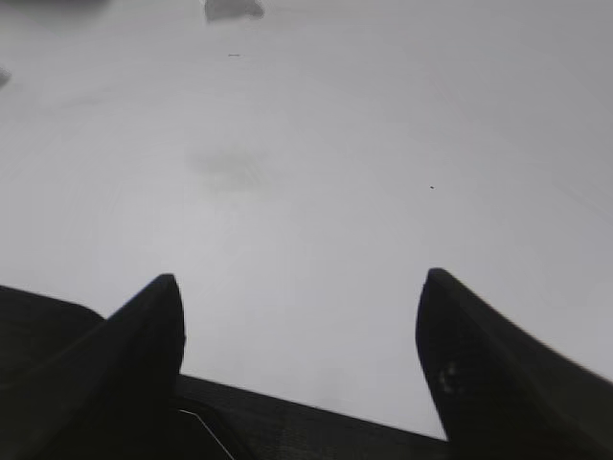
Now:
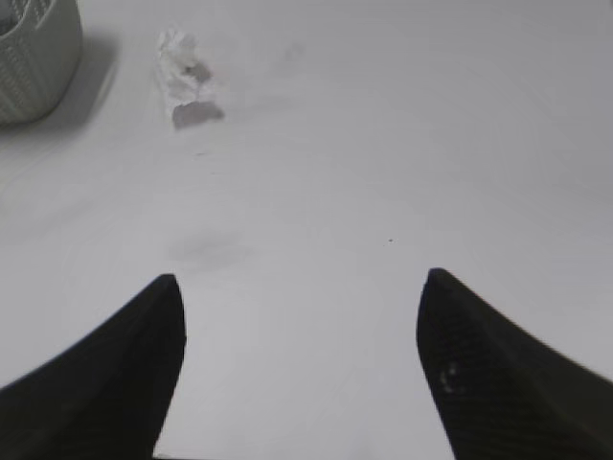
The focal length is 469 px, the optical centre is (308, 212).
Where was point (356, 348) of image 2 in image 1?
[370, 297]
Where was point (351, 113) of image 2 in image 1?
[408, 33]
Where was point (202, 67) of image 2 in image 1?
out of view
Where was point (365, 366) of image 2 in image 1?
[376, 317]
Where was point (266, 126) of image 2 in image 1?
[310, 34]
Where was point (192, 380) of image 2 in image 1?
[198, 302]
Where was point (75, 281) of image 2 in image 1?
[85, 177]
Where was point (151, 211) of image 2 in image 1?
[172, 113]
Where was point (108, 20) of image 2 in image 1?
out of view
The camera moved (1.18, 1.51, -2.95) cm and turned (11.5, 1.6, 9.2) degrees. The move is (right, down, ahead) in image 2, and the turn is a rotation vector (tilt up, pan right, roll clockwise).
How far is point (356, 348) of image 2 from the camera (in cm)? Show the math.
In image 1: (370, 297)
Lens distortion: small
Corrected for the turn = (370, 297) rotated by (-11.5, -1.6, -9.2) degrees = (381, 387)
Parallax in y = 387 − 348 = 39 px
Pixels from centre = 387 − 212 = 175 px
Depth = (focal length × move down − pixels from centre × move ahead) ÷ parallax = (469 × 1.51 − 175 × (-2.95)) ÷ 39 = (708.19 − (-516.25)) ÷ 39 = 1224.44 ÷ 39 = 31.4 cm
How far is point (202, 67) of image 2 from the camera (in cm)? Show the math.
In image 1: out of view, so can't triangulate
Depth by eye ≈ 44.7 cm
